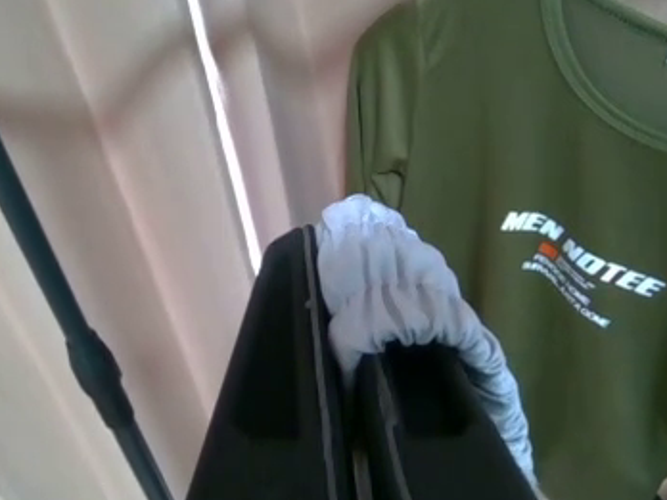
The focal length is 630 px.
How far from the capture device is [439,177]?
64.3 centimetres

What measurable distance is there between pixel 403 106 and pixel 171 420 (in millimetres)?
542

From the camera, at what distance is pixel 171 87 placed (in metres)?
0.62

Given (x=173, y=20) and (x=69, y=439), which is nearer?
(x=173, y=20)

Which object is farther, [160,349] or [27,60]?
[160,349]

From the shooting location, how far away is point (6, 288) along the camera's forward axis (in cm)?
68.8

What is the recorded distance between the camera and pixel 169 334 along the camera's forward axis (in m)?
0.77

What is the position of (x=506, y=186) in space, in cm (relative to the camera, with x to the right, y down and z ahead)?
(16.7, -6.1, 62.8)

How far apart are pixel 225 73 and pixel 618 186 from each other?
0.38 metres

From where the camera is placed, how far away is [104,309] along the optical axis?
28.78 inches

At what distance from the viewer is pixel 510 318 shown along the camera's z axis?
2.363 feet

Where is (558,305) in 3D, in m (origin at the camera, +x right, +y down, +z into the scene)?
(0.236, 0.060, 0.680)

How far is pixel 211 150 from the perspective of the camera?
667 millimetres

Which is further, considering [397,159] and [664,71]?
[397,159]

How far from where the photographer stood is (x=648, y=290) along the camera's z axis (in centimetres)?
60.0

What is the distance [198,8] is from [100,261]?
299 millimetres

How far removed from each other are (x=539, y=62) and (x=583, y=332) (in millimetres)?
289

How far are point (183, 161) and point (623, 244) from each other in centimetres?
44.4

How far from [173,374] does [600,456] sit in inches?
21.14

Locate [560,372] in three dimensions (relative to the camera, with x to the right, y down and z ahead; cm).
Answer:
(25.5, 14.0, 72.4)

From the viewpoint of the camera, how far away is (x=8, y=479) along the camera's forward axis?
843 mm
